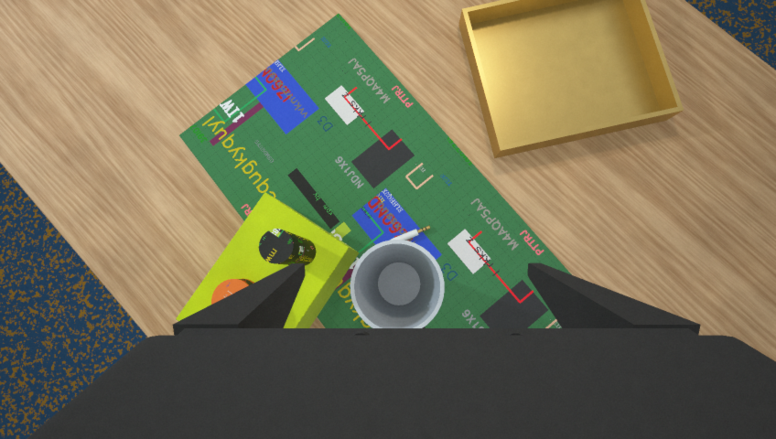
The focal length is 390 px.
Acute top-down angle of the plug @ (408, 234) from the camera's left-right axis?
~22 deg
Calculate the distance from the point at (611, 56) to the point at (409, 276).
~12.6 inches
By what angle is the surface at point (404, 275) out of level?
~0 deg
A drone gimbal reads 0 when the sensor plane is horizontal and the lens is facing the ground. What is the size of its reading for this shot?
~9 deg
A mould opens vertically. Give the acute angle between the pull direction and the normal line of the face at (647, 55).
~89 deg
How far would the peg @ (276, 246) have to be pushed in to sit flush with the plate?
~2.6 inches
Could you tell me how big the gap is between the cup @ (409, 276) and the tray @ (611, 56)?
~5.4 inches
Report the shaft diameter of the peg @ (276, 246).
~0.9 inches
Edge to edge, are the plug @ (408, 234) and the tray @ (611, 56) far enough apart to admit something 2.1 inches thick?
yes
